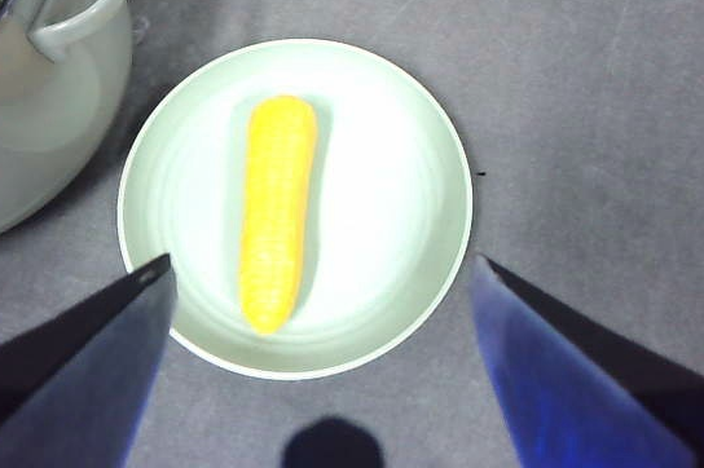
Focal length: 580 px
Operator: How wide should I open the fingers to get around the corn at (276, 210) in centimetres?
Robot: 3.5 centimetres.
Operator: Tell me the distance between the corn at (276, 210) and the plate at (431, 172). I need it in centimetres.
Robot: 9.8 centimetres.
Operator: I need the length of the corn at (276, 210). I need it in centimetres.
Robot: 13.2 centimetres.
